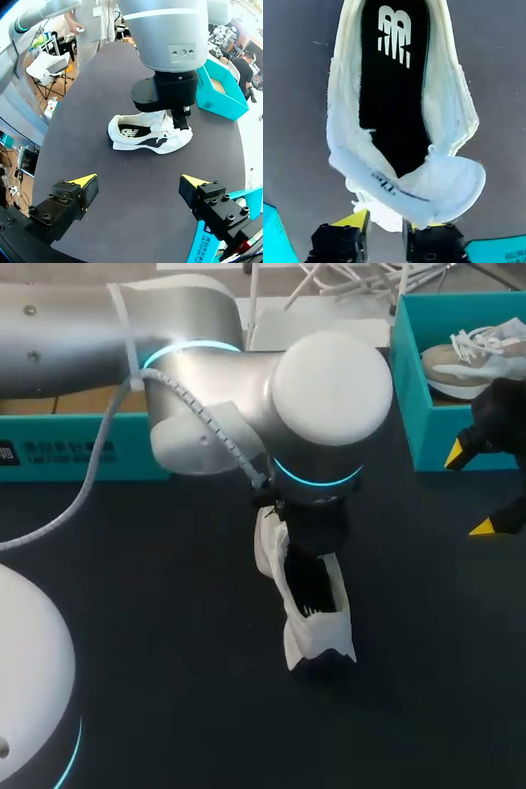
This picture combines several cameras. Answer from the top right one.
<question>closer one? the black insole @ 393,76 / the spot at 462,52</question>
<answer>The black insole @ 393,76</answer>
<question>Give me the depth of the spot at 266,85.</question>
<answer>Approx. 18.6 centimeters</answer>
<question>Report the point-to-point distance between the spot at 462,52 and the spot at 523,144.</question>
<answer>Approx. 16.7 centimeters</answer>
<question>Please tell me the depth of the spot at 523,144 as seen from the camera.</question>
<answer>Approx. 20.7 centimeters</answer>
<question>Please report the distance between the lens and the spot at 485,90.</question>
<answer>Approx. 18.6 centimeters</answer>
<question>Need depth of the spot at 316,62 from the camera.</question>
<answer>Approx. 17.9 centimeters</answer>
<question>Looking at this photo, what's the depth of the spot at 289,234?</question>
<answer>Approx. 28.8 centimeters</answer>
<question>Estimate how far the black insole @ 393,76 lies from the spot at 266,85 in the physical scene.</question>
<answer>Approx. 18.5 centimeters</answer>
